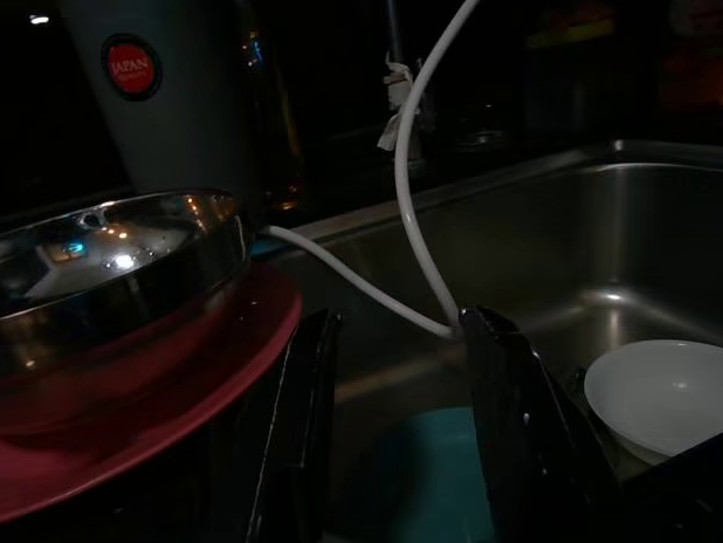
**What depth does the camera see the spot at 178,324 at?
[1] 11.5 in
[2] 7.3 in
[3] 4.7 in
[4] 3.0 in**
[2] 7.3 in

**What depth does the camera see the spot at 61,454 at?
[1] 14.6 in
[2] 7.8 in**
[2] 7.8 in

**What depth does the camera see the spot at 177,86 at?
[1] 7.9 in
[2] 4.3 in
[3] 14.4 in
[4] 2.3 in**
[3] 14.4 in

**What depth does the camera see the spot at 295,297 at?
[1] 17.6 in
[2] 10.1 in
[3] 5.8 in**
[2] 10.1 in

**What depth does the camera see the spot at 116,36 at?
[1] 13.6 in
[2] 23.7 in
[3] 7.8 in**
[1] 13.6 in

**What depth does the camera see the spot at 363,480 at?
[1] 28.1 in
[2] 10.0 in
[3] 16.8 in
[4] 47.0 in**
[3] 16.8 in

